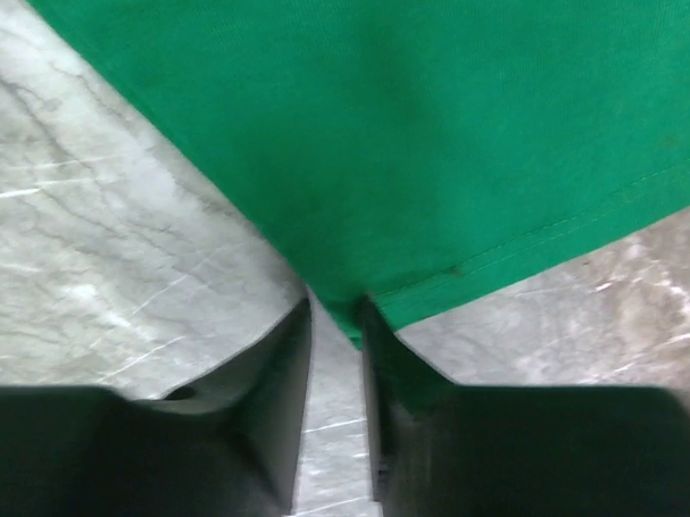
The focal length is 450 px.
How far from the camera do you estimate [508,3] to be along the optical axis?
3.62 inches

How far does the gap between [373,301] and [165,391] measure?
0.288ft

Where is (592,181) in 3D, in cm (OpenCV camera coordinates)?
(7.6, -2.4, 13.5)

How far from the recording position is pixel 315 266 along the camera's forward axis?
13.7cm

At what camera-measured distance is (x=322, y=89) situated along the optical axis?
0.098 meters

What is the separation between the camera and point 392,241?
0.135 m

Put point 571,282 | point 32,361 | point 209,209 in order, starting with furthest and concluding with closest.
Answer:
1. point 571,282
2. point 32,361
3. point 209,209

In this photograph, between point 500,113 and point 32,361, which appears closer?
point 500,113

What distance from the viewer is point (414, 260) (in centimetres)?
14.3

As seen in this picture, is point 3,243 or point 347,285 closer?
point 3,243

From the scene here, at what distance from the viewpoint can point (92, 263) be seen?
12.0 centimetres

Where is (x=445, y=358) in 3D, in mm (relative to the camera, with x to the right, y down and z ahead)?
(43, 43, 193)

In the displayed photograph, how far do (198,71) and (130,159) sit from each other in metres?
0.027

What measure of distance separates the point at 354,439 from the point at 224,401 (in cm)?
18.3

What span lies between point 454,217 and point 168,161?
80mm

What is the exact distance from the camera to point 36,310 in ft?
0.423

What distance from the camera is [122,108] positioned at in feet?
0.306

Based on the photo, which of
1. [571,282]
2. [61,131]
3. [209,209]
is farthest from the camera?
[571,282]

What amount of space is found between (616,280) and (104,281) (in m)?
0.183

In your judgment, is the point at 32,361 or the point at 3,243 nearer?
the point at 3,243

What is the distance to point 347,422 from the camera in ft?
0.715

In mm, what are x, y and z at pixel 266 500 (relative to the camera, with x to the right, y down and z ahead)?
(-14, 43, 79)

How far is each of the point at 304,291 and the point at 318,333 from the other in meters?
0.024
